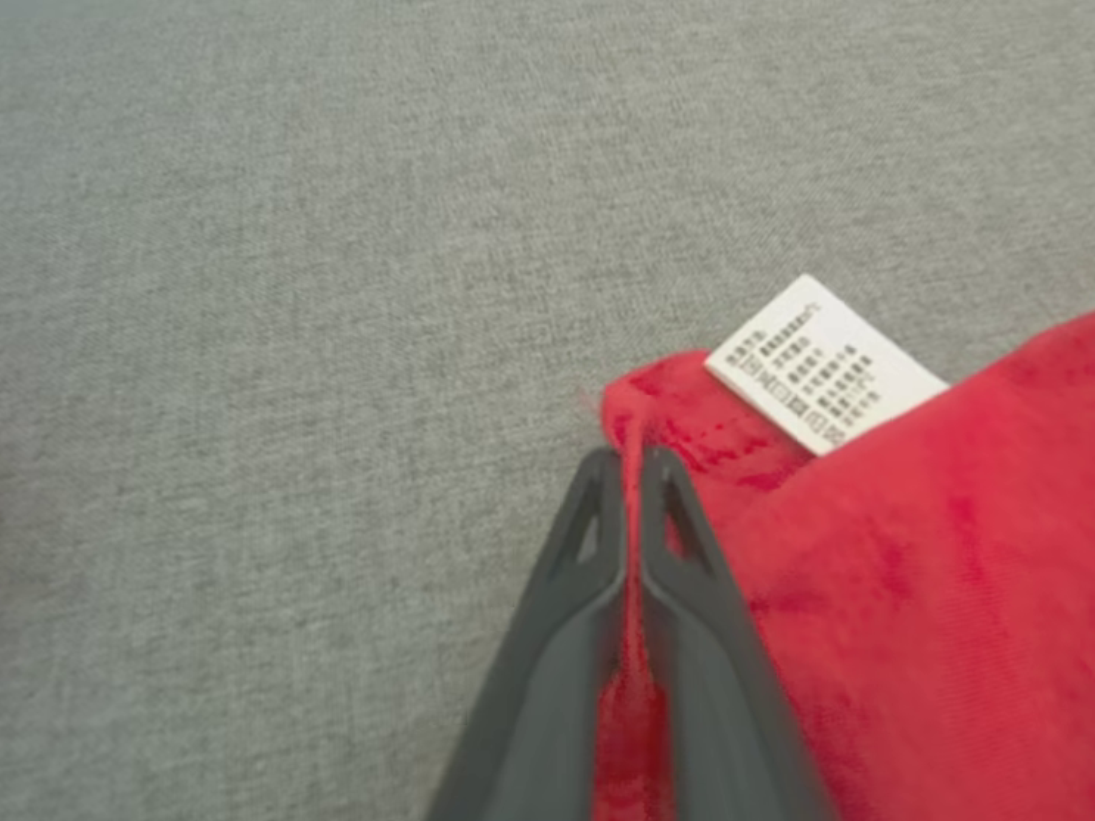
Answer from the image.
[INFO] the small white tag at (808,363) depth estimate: 0.12 m
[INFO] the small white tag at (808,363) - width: 0.03 m
